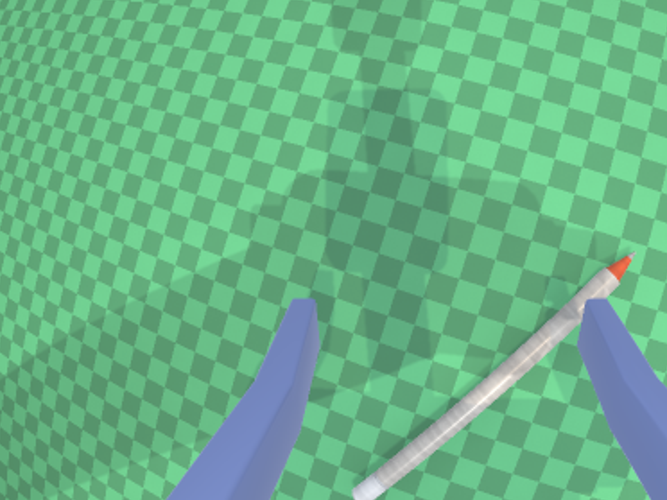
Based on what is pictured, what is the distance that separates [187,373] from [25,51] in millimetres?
184

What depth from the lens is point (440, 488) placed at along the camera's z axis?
16.6 cm

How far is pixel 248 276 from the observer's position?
0.627 feet

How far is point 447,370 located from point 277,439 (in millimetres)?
88

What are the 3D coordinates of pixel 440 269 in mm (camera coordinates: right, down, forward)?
(33, 6, 171)

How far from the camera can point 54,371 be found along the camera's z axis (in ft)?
0.71

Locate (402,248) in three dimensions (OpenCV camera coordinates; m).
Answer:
(0.022, -0.001, 0.175)

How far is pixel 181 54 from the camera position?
20.9 centimetres

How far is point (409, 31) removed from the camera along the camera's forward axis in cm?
18.0

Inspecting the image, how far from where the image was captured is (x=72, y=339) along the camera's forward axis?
21.5cm

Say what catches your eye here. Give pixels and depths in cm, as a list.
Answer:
- pen (492,384): 15.7 cm

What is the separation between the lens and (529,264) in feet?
0.53

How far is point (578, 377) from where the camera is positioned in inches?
6.11

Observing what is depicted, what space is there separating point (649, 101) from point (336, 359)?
13.4cm
